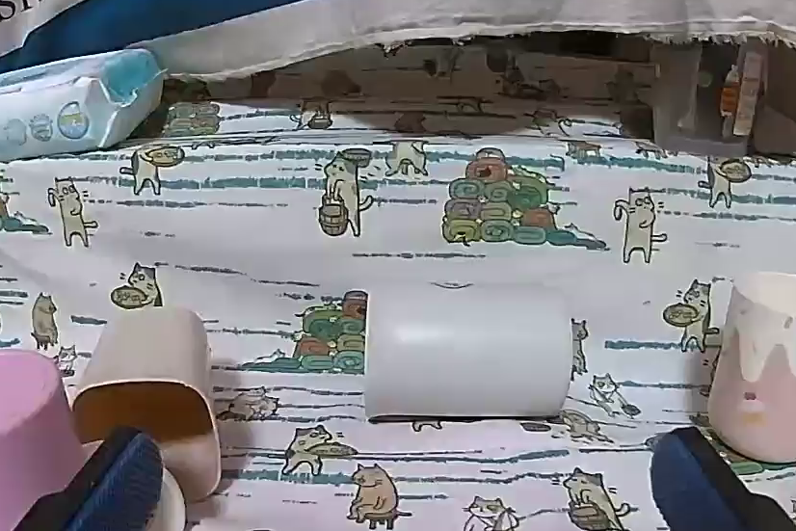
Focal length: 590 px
<question>Trimming a strip off just one side edge, which side, right or left, would you crop to cut out the white paper cup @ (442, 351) but keep the pink-and-white mug?</question>
<answer>left</answer>
<question>If a box is put right beside the white paper cup on its right-hand side in the picture, is it horizontally closer to the pink-and-white mug than the white paper cup is?</question>
<answer>yes</answer>
